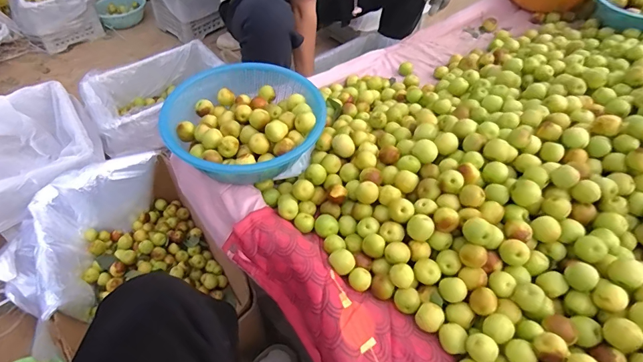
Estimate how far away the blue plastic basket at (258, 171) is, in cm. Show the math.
Opposite edges: (157, 123), (325, 123)
Physical span: about 29.9 cm
Span in the image = 325 - 157 = 168 px
Focal length: about 390 px
Depth = focal length * physical span / span in the image = 390 * 29.9 / 168 = 69.4 cm
